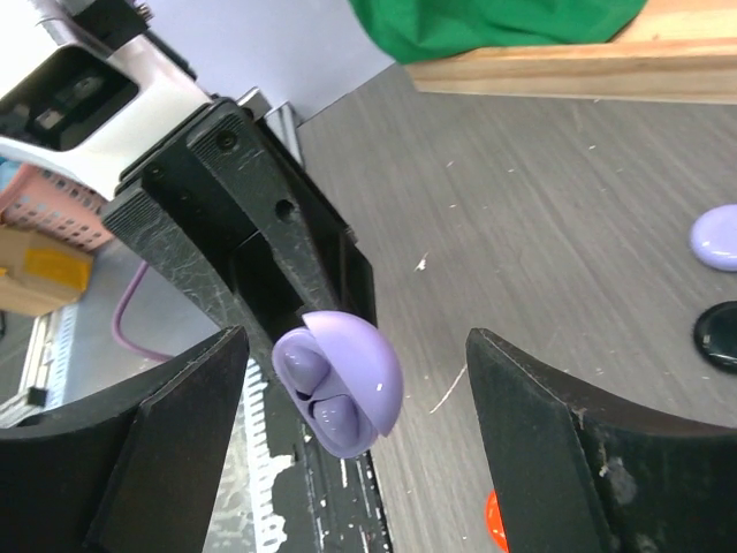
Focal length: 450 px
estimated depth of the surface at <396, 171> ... 519 millimeters
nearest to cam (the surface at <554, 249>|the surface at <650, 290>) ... the surface at <650, 290>
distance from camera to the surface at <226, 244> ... 196 millimeters
